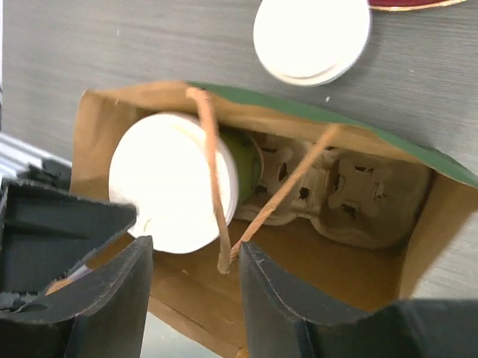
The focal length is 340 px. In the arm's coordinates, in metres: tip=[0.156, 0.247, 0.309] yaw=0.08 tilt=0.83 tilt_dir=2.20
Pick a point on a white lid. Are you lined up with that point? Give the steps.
White lid: at (160, 179)
Going straight down, the gripper lands at: (310, 189)
Offset right in the image ≈ -0.054 m
Offset up in the image ≈ 0.023 m
Image right, in the arm's axes = (cos(yaw), sin(yaw)) = (cos(0.08), sin(0.08)) = (0.997, 0.080)
Image up, in the arm's axes = (-sin(yaw), cos(yaw)) = (-0.080, 0.997)
Move = offset right · image right + offset up · image up = -0.054 · (0.997, 0.080) + 0.023 · (-0.080, 0.997) = (-0.056, 0.019) m
Target = tip + move = (0.156, 0.247) + (-0.056, 0.019) = (0.100, 0.266) m
Length of the move = √((-0.056)² + 0.019²) = 0.059 m
Lined up (within 0.02 m)? 0.059 ≥ 0.02, so no
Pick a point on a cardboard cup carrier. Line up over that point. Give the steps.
Cardboard cup carrier: at (330, 187)
Going straight down, the gripper lands at: (310, 189)
Offset right in the image ≈ 0.017 m
Offset up in the image ≈ 0.002 m
Image right, in the arm's axes = (cos(yaw), sin(yaw)) = (cos(0.08), sin(0.08)) = (0.997, 0.080)
Image up, in the arm's axes = (-sin(yaw), cos(yaw)) = (-0.080, 0.997)
Move = offset right · image right + offset up · image up = 0.017 · (0.997, 0.080) + 0.002 · (-0.080, 0.997) = (0.017, 0.003) m
Target = tip + move = (0.156, 0.247) + (0.017, 0.003) = (0.173, 0.250) m
Length of the move = √(0.017² + 0.003²) = 0.017 m
Lined up already (within 0.02 m)? 0.017 < 0.02, so yes
